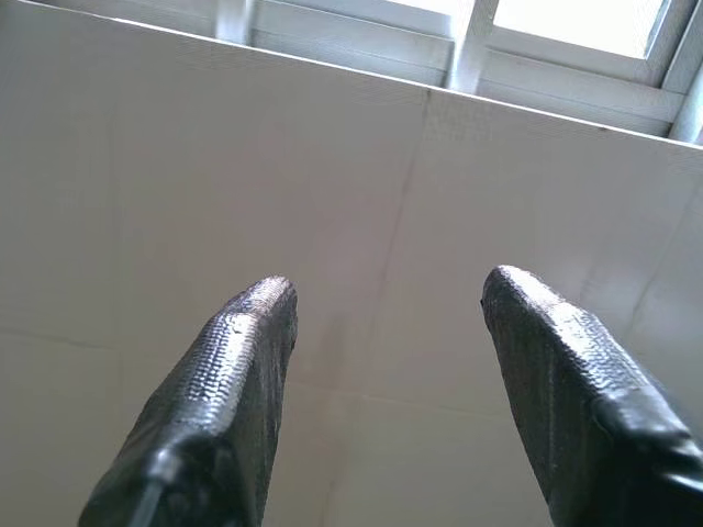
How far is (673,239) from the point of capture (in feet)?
1.075

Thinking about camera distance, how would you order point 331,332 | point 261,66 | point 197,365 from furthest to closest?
1. point 331,332
2. point 261,66
3. point 197,365

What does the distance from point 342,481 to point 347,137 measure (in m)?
0.313

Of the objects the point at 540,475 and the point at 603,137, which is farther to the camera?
the point at 603,137

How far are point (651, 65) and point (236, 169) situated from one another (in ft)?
1.150

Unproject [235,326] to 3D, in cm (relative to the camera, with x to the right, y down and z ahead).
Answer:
(-1.9, 1.1, 7.3)

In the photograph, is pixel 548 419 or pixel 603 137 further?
pixel 603 137

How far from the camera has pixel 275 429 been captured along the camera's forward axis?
0.079 metres

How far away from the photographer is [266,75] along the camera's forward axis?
285 mm

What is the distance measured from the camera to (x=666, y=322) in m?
0.353

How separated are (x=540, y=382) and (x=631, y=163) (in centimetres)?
29.7

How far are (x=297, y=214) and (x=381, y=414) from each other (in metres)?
0.190

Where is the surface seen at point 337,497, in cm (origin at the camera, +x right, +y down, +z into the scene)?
(-1.2, 22.8, 42.6)

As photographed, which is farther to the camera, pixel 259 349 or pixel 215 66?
pixel 215 66

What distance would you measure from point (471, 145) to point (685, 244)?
0.597ft

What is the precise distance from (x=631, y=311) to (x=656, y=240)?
0.194ft

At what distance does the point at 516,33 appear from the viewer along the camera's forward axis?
0.352 metres

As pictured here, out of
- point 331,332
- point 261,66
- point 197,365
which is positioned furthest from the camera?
point 331,332

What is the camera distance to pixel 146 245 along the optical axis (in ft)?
1.088

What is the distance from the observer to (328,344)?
1.181 ft

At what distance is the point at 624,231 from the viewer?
1.064 ft

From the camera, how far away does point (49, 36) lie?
0.914 ft

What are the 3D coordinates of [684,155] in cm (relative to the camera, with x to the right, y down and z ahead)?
(23.0, -7.2, 30.5)
